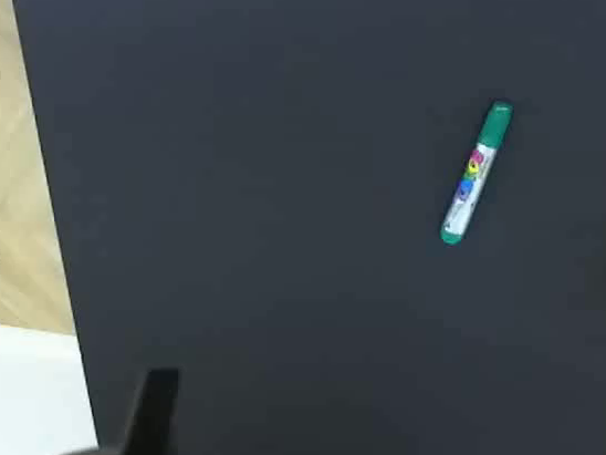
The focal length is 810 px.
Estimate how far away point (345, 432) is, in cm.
80.8
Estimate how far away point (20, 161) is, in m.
1.666
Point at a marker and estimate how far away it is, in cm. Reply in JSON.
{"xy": [497, 122], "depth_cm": 60.4}
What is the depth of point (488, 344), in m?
0.717
